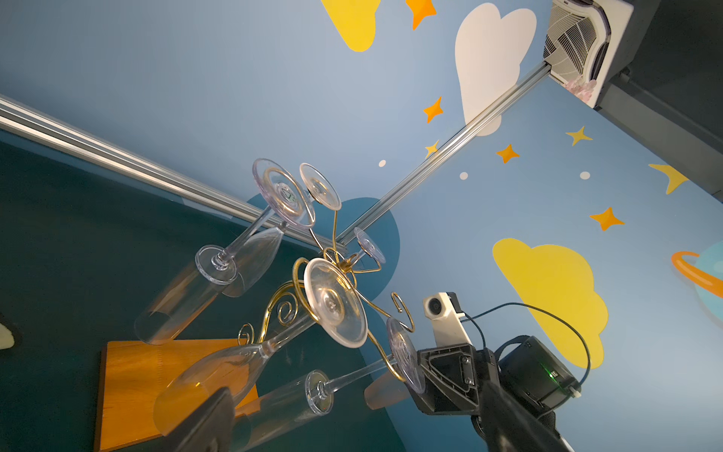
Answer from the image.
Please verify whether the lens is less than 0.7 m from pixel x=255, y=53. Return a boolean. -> True
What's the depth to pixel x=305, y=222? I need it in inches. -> 9 in.
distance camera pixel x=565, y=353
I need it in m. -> 0.63 m.
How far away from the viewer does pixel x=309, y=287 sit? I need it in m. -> 0.17 m.
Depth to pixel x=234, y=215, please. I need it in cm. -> 64 cm.
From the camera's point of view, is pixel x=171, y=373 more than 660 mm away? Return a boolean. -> False
